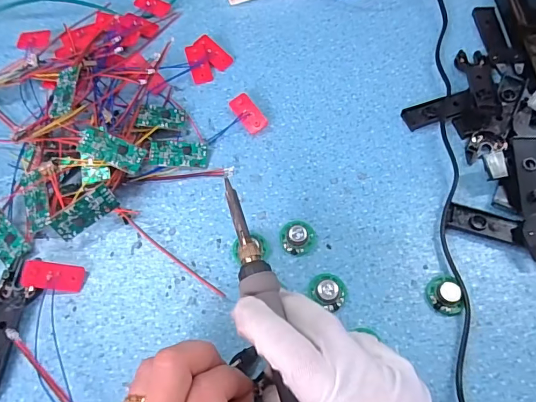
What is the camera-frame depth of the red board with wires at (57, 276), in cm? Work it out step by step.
Edges: (21, 272), (85, 281)
Actual size parallel to the image plane ≈ 4.5 cm
Size in the image = √((85 − 21)² + (281 − 272)²) = 65 px
Focal length ≈ 420 px
Depth = focal length × actual size ÷ size in the image = 420 × 4.5 ÷ 65 = 29.1 cm
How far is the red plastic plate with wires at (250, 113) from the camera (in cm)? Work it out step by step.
Edges: (235, 96), (261, 131)
Actual size parallel to the image plane ≈ 3.6 cm
Size in the image = √((261 − 235)² + (131 − 96)²) = 44 px
Depth = focal length × actual size ÷ size in the image = 420 × 3.6 ÷ 44 = 34.4 cm
